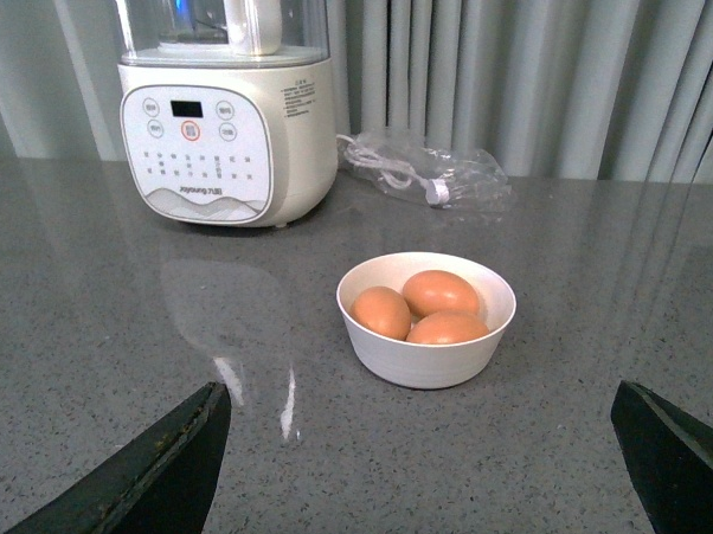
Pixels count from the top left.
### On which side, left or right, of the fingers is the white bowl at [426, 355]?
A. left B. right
B. right

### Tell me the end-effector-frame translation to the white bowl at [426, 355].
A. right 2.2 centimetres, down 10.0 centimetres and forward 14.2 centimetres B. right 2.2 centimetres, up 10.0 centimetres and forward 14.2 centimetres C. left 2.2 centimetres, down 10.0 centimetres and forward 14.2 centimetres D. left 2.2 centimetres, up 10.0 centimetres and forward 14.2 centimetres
A. right 2.2 centimetres, down 10.0 centimetres and forward 14.2 centimetres

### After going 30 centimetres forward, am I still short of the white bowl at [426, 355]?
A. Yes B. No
B. No

